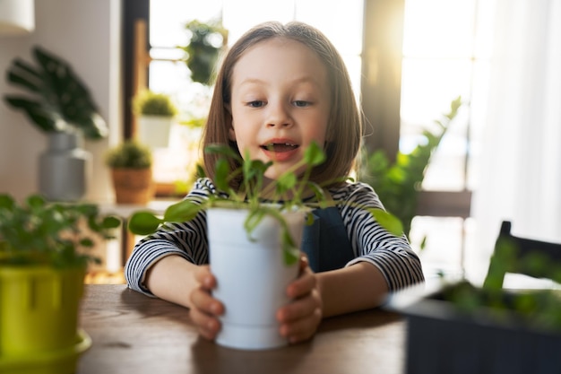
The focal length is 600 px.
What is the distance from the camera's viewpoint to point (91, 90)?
2762 mm

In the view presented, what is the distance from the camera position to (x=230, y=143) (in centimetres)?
130

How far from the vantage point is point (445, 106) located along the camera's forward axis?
3.10 meters

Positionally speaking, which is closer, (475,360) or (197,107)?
(475,360)

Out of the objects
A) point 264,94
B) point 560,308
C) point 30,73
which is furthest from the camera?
point 30,73

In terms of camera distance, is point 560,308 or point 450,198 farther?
point 450,198

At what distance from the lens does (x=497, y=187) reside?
9.29 feet

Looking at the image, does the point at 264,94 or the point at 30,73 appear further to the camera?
the point at 30,73

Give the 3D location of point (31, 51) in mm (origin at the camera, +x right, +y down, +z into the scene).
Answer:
(-1120, -609, 2719)

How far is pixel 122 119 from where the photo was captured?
3.02 m

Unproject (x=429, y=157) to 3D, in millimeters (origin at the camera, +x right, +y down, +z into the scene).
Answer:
(694, -138, 2809)

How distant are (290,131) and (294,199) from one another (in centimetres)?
48

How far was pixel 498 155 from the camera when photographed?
2832 mm

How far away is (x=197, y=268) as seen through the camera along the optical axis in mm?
858

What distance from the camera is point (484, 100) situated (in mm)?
2938

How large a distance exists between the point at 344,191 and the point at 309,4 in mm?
1963

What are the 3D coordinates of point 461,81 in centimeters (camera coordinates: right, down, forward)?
(94, -55, 313)

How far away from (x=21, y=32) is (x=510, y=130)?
2.20m

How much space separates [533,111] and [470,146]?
0.42 meters

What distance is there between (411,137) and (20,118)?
1.89 m

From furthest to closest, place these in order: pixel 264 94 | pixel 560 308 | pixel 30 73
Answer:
pixel 30 73, pixel 264 94, pixel 560 308

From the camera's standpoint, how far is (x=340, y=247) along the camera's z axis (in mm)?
1179

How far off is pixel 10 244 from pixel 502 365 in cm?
40
